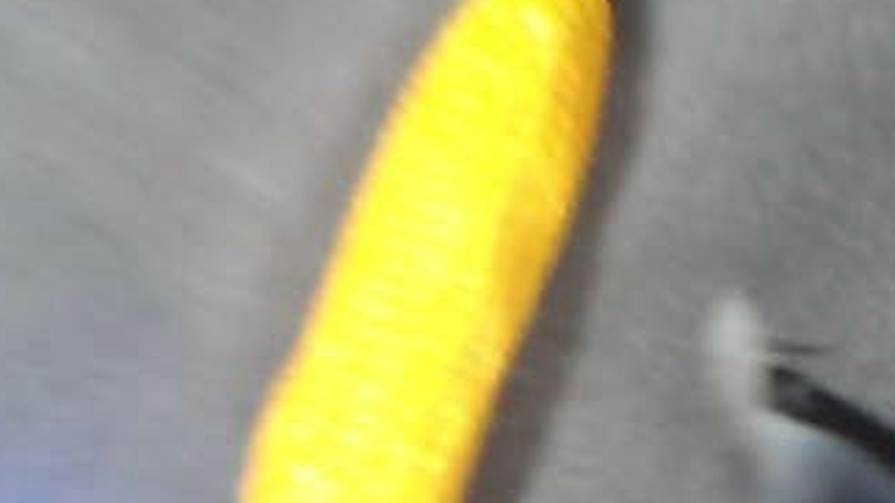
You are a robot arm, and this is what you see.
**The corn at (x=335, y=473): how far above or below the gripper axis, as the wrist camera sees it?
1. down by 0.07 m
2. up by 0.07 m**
1.

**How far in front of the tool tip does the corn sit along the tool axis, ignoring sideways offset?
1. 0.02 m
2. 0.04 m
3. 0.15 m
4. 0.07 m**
4.

